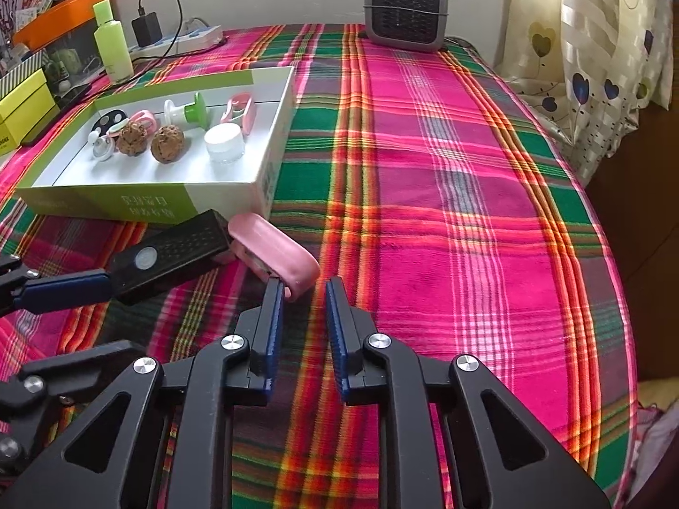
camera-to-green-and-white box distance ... 15 cm
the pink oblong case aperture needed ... 2 cm
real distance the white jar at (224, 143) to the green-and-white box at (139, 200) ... 7 cm
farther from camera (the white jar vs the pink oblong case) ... the white jar
